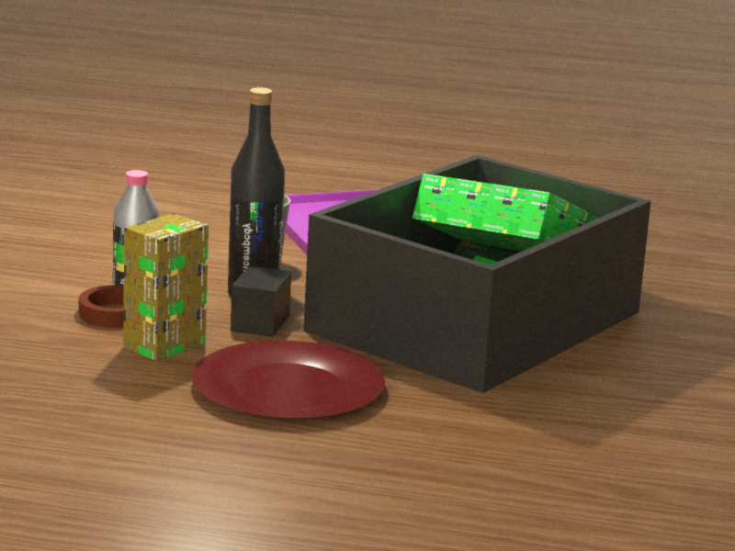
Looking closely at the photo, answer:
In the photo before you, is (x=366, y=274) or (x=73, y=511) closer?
(x=73, y=511)

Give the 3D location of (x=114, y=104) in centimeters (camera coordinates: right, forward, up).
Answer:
(-48.1, 370.0, 32.6)

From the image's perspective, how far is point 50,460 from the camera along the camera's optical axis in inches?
89.37

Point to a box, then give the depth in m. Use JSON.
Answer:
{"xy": [260, 300], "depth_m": 2.643}

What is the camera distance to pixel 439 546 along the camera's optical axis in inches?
83.59

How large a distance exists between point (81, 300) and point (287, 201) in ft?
1.204

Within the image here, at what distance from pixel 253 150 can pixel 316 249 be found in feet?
0.609

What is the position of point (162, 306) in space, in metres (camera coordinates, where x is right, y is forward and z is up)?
(-0.268, 2.538, -0.040)

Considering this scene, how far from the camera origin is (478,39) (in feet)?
14.283

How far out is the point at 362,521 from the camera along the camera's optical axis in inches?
85.42

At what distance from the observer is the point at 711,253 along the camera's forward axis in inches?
121.24

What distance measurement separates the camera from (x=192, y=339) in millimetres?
2601

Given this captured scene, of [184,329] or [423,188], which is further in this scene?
[423,188]

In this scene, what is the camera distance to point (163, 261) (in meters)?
2.516

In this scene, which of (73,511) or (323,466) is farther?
(323,466)

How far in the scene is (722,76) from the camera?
414.9 centimetres

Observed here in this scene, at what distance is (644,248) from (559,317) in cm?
22.5

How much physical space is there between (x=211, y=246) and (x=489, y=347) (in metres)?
0.641
